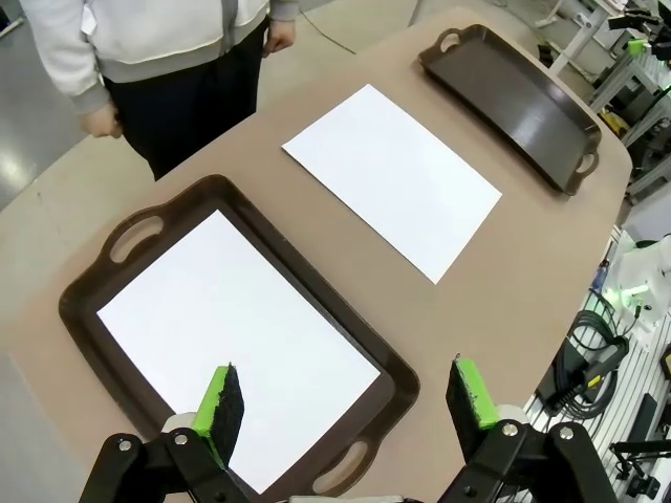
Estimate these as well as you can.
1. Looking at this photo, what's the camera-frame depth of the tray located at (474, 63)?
69.0 cm.
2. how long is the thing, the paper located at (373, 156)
29.5 cm.
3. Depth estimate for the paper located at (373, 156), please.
56.2 cm.
